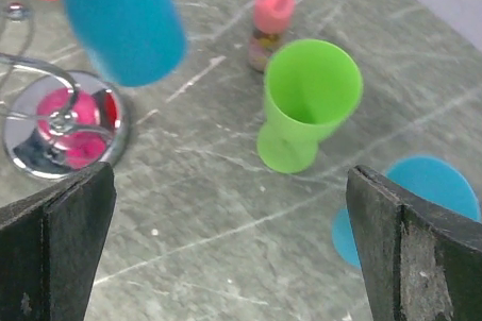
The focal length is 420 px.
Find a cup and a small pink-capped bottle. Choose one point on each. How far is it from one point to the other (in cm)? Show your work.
Cup: pixel (313, 79), depth ≈ 40.5 cm
Small pink-capped bottle: pixel (275, 2), depth ≈ 42.9 cm
Gap across the image ≈ 8.8 cm
Depth gap = 42.9 − 40.5 = 2.4 cm
Straight-line distance = √(gap across the image² + depth gap²) = √(8.8² + 2.4²) = 9.1 cm
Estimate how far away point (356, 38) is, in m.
0.57
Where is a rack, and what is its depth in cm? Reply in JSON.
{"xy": [66, 123], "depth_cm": 47.7}
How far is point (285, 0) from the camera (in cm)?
43.7
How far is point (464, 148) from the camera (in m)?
0.52
